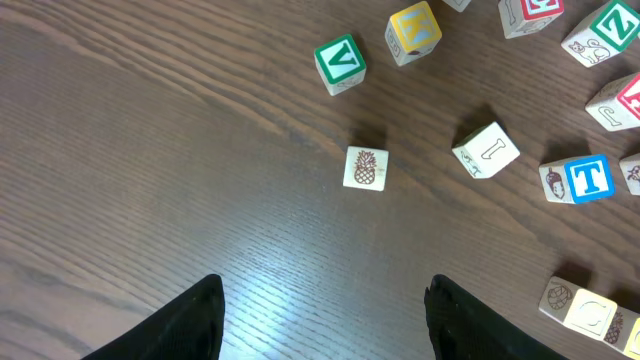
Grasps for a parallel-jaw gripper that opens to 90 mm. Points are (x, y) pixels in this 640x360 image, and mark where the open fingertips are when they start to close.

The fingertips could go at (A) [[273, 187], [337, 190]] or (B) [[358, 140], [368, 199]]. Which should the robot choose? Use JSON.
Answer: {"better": "B", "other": "finger_hits_object"}

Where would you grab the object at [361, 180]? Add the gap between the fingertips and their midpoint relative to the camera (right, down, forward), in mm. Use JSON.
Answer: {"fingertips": [[330, 168], [395, 172]], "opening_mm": 52, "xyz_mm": [32, -8, 260]}

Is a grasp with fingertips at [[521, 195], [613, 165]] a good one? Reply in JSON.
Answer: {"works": true}

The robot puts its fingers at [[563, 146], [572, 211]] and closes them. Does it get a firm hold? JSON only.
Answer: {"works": true}

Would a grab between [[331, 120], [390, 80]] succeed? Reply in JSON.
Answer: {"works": false, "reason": "slips"}

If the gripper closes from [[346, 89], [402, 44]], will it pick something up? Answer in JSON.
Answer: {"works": false, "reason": "finger_hits_object"}

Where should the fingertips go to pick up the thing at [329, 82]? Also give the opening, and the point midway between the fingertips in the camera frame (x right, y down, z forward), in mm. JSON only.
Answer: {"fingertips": [[310, 85], [368, 56]], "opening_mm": 53, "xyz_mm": [14, -89, 262]}

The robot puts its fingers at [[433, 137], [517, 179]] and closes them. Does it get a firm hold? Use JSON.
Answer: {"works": true}

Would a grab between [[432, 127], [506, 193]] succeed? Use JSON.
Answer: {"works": true}

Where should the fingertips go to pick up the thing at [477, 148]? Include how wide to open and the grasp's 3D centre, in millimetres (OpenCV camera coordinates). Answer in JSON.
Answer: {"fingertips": [[438, 181], [518, 124]], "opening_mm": 77, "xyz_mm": [123, -22, 256]}

